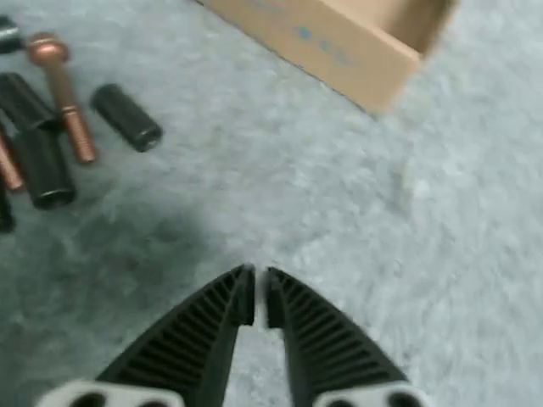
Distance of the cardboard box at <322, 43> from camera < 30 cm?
Yes
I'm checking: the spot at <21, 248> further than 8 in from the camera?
No
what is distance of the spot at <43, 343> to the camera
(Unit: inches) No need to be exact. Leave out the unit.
6
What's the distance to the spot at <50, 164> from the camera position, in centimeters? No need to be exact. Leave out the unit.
17
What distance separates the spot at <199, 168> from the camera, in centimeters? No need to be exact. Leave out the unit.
20
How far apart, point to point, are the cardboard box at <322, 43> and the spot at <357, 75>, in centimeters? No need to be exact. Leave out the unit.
3
